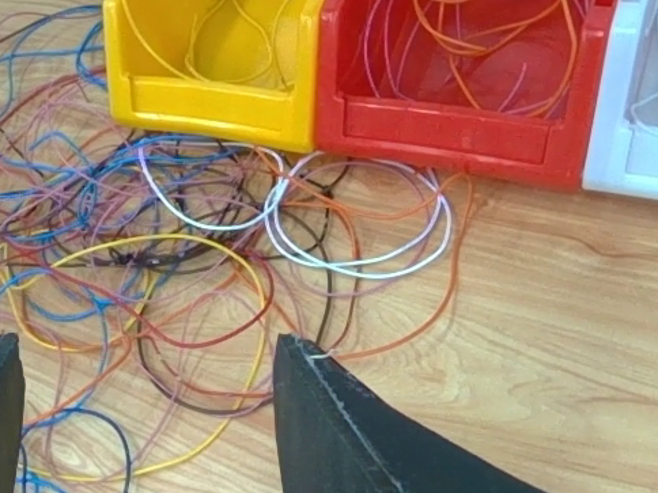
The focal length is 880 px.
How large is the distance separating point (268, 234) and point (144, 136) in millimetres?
107

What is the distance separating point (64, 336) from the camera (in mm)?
453

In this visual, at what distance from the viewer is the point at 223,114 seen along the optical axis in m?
0.45

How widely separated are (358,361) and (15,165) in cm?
25.5

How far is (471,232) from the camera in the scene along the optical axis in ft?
1.42

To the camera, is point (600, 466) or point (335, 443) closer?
point (335, 443)

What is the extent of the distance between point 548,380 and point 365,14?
188 mm

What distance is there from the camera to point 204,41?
1.705 feet

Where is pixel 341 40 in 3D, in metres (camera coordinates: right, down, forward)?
(0.004, -0.095, 0.416)

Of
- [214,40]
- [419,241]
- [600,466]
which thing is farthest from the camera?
[214,40]

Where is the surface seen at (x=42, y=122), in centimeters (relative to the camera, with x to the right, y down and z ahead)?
(-18.1, -7.9, 53.4)

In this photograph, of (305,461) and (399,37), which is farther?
(399,37)

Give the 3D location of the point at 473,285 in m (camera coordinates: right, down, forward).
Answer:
(0.063, 0.018, 0.420)

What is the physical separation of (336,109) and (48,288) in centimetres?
18.6

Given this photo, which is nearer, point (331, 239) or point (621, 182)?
point (621, 182)

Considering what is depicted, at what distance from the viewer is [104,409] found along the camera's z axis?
42.7 cm

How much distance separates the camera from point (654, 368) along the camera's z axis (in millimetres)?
386

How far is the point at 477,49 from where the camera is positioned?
475 mm

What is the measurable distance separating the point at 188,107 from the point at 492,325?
0.18 metres

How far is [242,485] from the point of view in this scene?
395 millimetres

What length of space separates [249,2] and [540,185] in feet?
0.73

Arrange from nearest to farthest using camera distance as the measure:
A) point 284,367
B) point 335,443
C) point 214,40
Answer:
point 335,443
point 284,367
point 214,40

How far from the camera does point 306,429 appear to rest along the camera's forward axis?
0.381ft
